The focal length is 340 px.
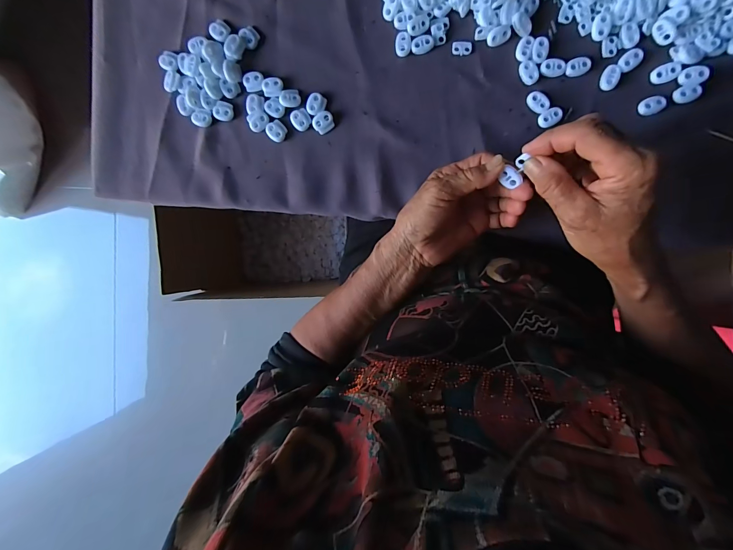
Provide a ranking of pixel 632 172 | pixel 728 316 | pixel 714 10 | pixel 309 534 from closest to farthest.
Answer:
pixel 309 534
pixel 632 172
pixel 714 10
pixel 728 316

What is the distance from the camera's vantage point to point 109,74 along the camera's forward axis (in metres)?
0.38

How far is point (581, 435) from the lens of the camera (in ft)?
0.67

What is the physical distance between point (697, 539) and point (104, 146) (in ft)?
1.87

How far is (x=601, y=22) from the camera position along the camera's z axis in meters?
0.31

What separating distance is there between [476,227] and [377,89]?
0.17 m

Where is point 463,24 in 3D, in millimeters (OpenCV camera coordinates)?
(95, -245, 331)

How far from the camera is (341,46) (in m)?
0.35

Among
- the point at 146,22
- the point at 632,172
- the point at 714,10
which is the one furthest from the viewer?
the point at 146,22

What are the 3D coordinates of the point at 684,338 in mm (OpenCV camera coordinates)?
(249, 50, 266)

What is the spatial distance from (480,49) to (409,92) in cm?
7.7

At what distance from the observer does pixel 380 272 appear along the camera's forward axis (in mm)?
313

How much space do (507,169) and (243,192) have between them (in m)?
0.27

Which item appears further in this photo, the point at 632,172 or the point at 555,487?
the point at 632,172

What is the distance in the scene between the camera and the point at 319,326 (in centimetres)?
33.4

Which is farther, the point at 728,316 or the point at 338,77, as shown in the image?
the point at 728,316

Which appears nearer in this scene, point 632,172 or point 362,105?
point 632,172

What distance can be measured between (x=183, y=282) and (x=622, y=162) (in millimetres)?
734

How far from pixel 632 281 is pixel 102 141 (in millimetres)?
531

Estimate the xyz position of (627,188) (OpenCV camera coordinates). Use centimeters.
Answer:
(16.5, -5.4, 21.4)

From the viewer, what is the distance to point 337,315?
13.02 inches

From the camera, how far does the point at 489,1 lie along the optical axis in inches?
12.53

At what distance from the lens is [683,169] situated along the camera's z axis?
0.32 meters
